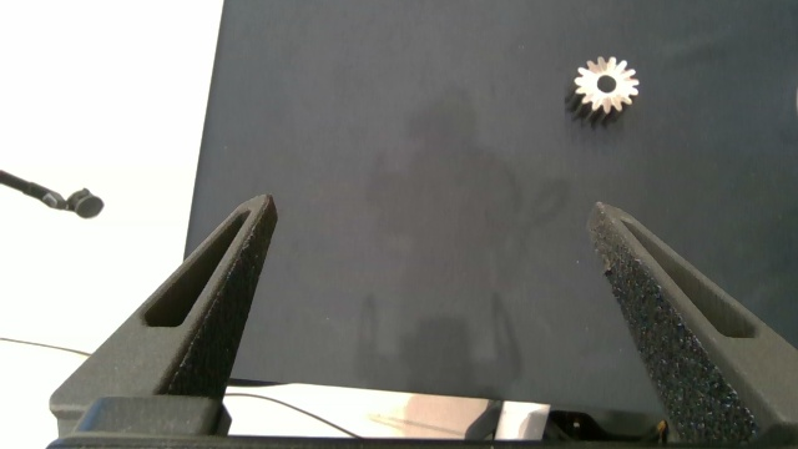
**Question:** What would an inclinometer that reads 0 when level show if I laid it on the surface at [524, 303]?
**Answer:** ~0 deg

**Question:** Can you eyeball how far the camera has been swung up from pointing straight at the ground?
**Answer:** ~13 deg

